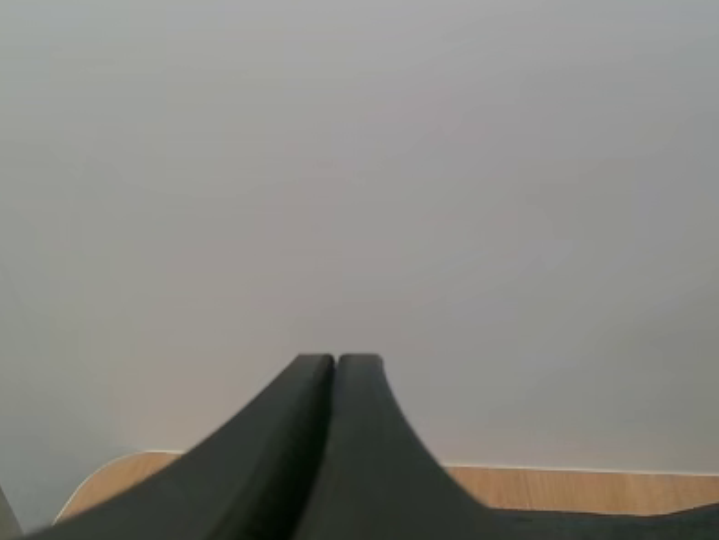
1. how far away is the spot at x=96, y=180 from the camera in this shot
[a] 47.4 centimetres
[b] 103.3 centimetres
a
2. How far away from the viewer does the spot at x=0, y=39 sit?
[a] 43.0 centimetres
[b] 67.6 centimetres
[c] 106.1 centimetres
a
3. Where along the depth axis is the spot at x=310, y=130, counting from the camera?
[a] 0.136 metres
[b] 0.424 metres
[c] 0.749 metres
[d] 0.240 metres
b
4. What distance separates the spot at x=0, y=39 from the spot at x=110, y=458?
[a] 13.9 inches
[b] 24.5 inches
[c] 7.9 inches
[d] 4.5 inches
a
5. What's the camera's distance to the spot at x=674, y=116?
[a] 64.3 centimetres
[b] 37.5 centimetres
b
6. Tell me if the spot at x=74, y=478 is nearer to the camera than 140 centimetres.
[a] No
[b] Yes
b
